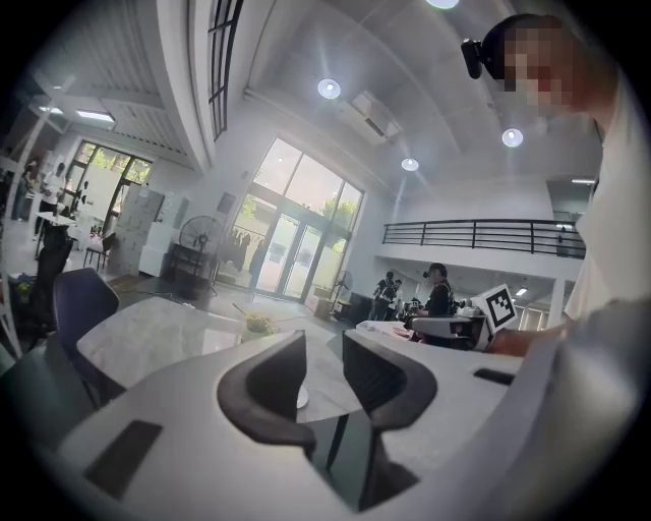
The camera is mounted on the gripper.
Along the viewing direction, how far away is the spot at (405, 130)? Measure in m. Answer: 3.227 m
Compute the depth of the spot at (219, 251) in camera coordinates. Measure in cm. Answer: 298.5 cm
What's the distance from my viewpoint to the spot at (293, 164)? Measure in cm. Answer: 403.3 cm
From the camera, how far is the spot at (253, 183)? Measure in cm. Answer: 351.4 cm
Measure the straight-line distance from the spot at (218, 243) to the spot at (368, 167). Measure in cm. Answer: 484.4 cm
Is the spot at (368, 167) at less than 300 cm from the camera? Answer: no
